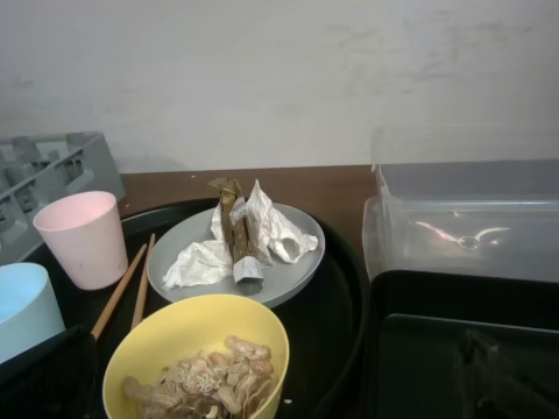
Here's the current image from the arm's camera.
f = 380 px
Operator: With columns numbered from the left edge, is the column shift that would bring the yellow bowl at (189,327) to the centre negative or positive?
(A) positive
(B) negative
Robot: (A)
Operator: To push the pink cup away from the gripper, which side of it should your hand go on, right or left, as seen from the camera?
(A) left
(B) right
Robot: (B)
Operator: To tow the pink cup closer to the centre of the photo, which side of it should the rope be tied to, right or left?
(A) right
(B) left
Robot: (A)
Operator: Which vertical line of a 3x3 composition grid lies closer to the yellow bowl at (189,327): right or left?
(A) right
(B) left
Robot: (B)
